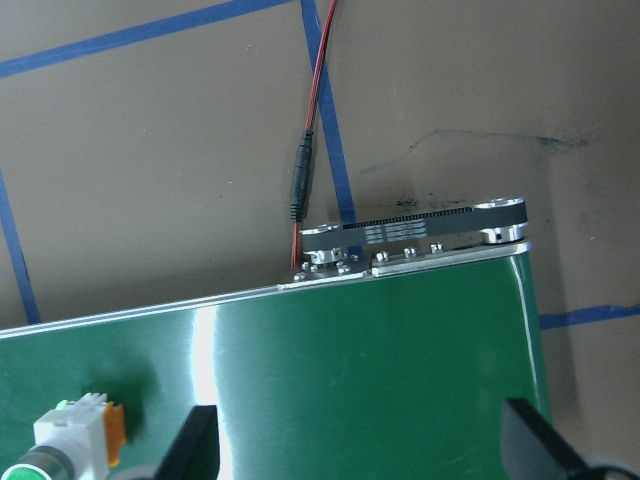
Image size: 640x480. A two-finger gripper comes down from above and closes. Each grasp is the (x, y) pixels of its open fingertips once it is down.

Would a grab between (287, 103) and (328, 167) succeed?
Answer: No

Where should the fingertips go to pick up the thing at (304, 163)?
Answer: [[277, 171], [326, 180]]

